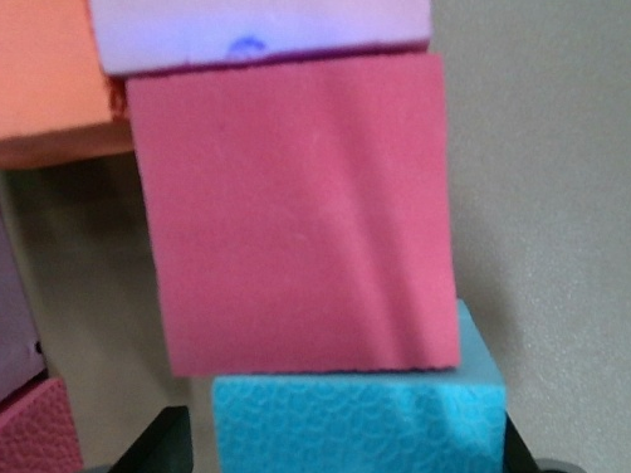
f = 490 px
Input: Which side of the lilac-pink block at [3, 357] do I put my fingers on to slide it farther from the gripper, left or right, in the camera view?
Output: right
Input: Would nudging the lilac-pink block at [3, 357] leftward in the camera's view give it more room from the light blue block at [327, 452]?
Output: yes
